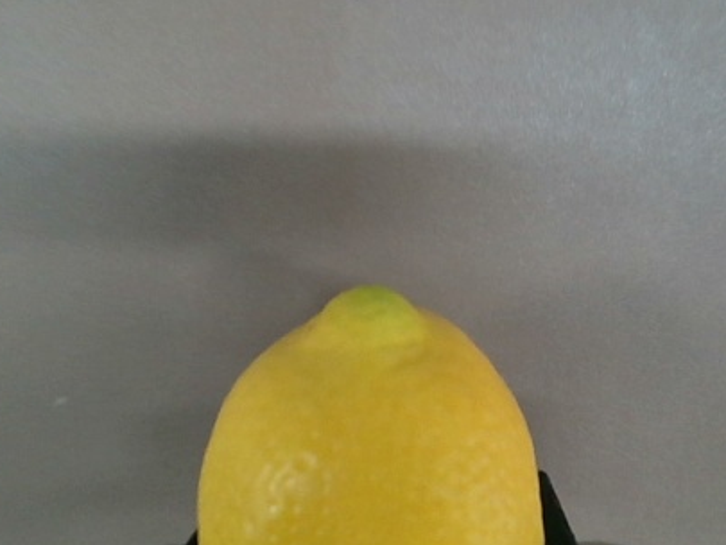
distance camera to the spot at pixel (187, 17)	8 inches
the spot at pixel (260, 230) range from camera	8 inches
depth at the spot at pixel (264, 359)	5 inches
